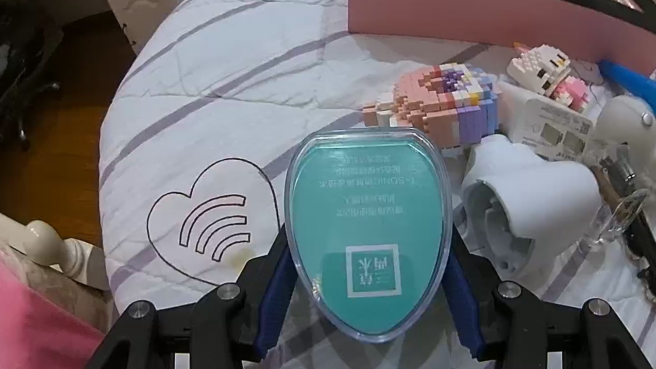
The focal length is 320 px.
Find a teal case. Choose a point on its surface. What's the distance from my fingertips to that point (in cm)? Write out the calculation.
Where the fingertips would meet: at (364, 230), depth: about 13.1 cm
Teal case: at (368, 209), depth: about 9.1 cm
Forward = object depth - fingertip depth = 9.1 - 13.1 = -4.0 cm
Right of the fingertips: about 0.1 cm
Down from the fingertips: about -1.7 cm
Distance = sqrt(forward^2 + right^2 + down^2) = sqrt((-4.0)^2 + 0.1^2 + (-1.7)^2) = 4.3 cm
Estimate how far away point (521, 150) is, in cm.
11.7
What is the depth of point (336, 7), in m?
0.206
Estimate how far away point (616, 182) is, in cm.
11.6
